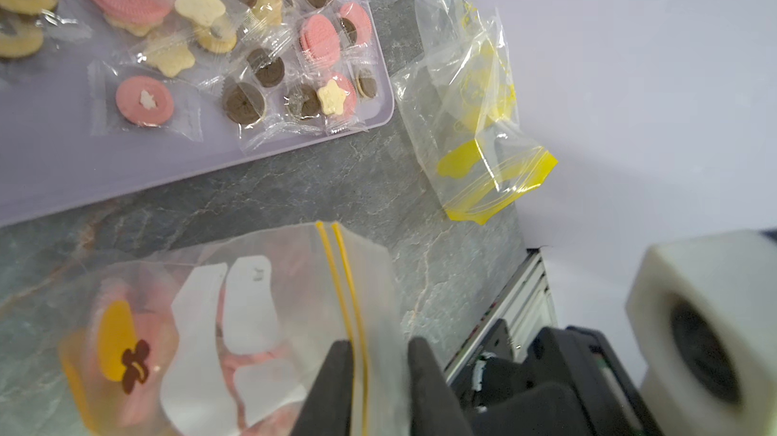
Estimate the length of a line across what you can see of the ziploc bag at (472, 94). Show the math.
Real size ≈ 13.0 cm
Edge pixels: (404, 122), (512, 79)
Apparent size = sqrt((512 - 404)^2 + (122 - 79)^2) = 116 px
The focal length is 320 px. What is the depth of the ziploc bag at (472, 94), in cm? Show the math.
Distance = focal length * real size / apparent size = 320 * 13.0 / 116 = 35.9 cm
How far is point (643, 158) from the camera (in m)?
0.52
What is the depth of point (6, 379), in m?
0.16
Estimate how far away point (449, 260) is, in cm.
43.7
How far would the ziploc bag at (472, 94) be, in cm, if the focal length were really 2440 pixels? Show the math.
Distance = focal length * real size / apparent size = 2440 * 13.0 / 116 = 273.4 cm
